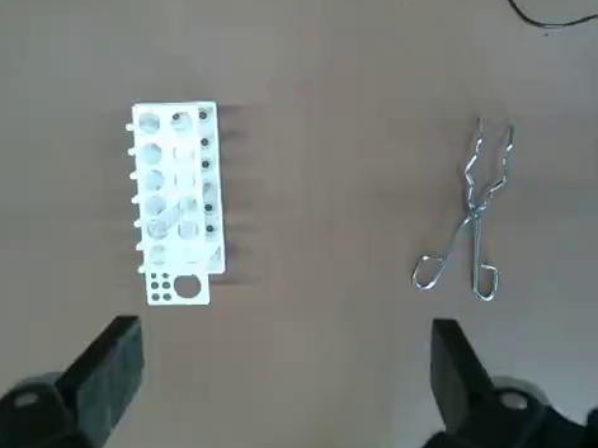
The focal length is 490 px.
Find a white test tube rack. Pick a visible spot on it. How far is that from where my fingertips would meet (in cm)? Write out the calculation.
Where the fingertips would meet: pixel (289, 325), depth ≈ 15.6 cm
White test tube rack: pixel (178, 203), depth ≈ 53.4 cm
Forward = object depth - fingertip depth = 53.4 - 15.6 = 37.8 cm
Right of the fingertips ≈ -14.0 cm
Down from the fingertips ≈ -0.9 cm
Straight-line distance = sqrt(forward^2 + right^2 + down^2) = sqrt(37.8^2 + (-14.0)^2 + (-0.9)^2) = 40.3 cm
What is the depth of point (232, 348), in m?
0.662
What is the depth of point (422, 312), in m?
0.650
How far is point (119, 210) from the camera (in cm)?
63.1
